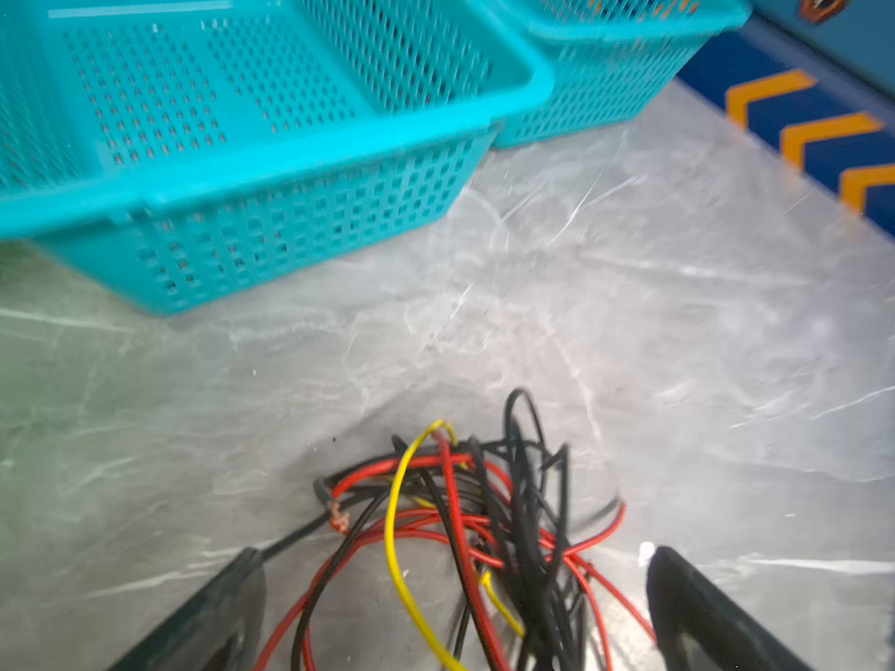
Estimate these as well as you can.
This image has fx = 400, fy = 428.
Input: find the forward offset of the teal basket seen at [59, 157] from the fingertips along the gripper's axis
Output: About 6.8 in along the axis.
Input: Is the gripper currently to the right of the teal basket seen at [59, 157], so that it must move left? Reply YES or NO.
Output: YES
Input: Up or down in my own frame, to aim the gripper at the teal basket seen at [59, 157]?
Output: The gripper should go up.
